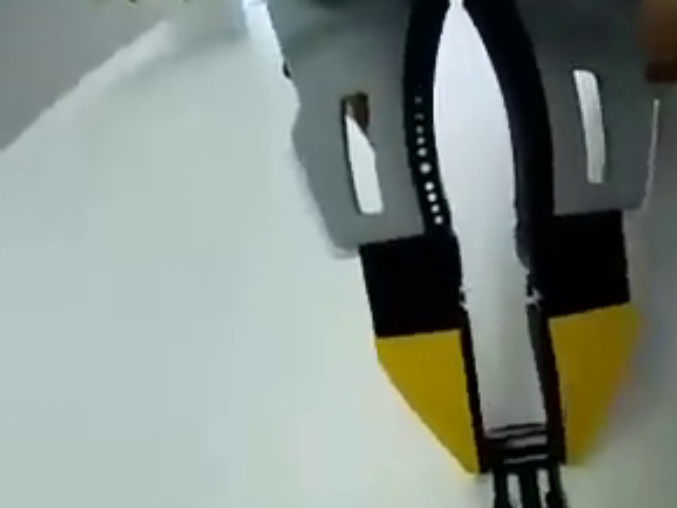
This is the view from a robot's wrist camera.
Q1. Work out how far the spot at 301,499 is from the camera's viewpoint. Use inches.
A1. 5.7

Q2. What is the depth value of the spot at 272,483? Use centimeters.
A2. 15.4

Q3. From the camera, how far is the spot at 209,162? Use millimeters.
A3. 362

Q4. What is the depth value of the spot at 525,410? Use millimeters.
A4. 140

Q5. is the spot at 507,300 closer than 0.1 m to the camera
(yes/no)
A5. no

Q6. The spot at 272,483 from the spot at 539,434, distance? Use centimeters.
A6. 8.9

